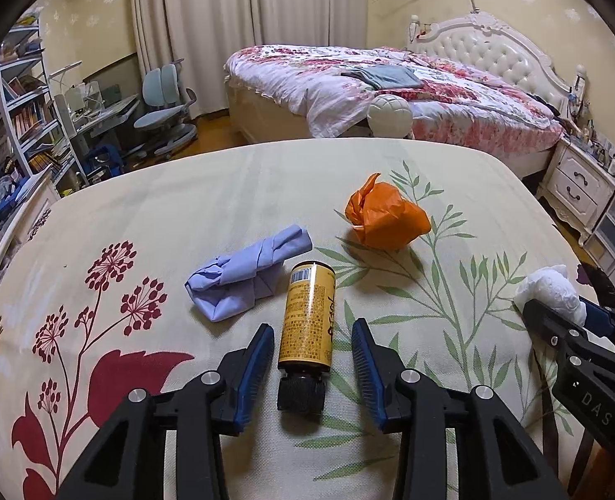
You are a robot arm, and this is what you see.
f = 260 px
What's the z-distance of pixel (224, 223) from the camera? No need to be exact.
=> 18 centimeters.
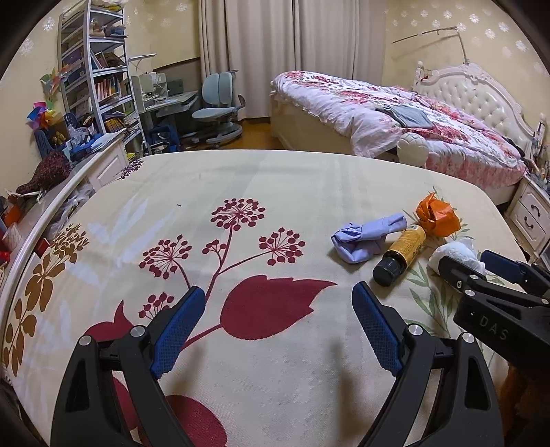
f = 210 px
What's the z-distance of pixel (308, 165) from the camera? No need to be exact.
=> 29 centimeters.
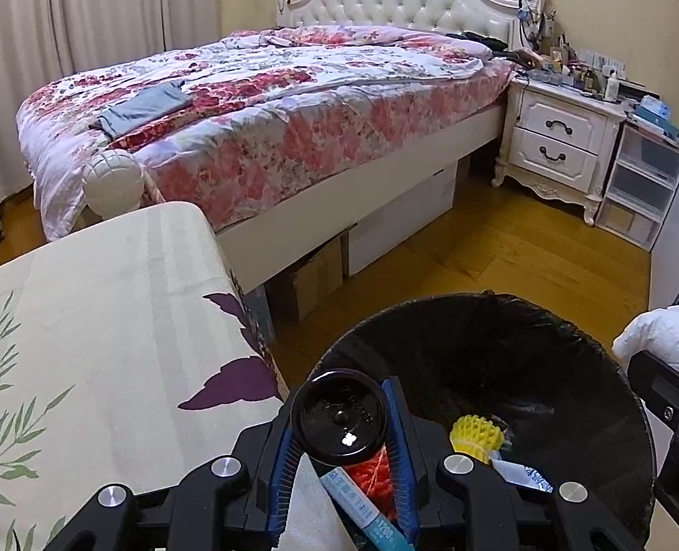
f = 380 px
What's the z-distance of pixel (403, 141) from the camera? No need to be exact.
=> 100 centimeters.
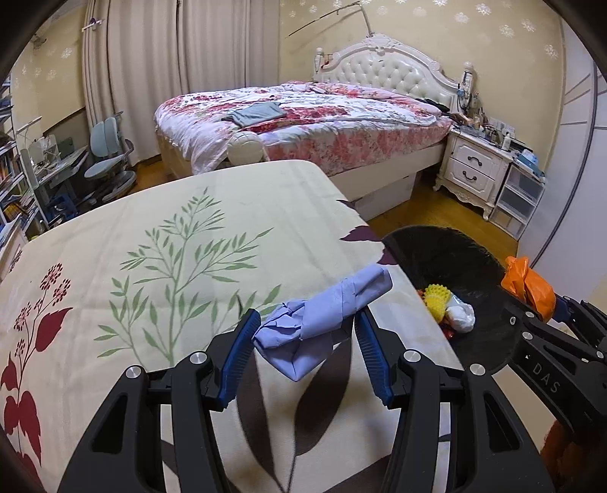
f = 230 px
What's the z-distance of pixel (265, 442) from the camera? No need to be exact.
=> 10 centimeters.
